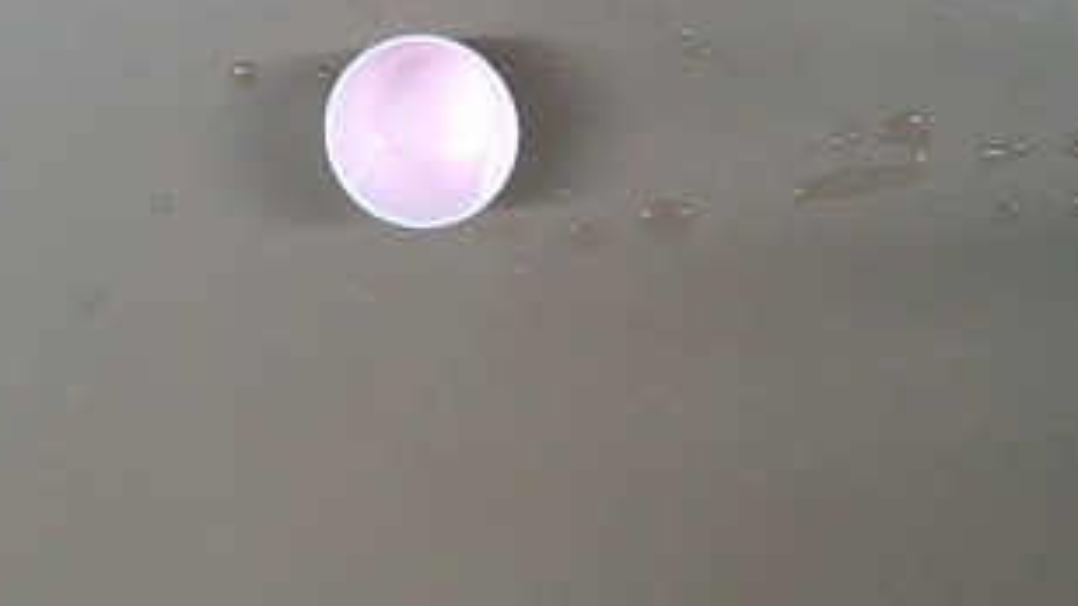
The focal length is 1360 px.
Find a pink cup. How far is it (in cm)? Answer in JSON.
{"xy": [421, 131], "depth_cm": 56.0}
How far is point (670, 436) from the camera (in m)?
0.646
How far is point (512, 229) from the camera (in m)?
0.630
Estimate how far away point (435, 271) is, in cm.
63.6
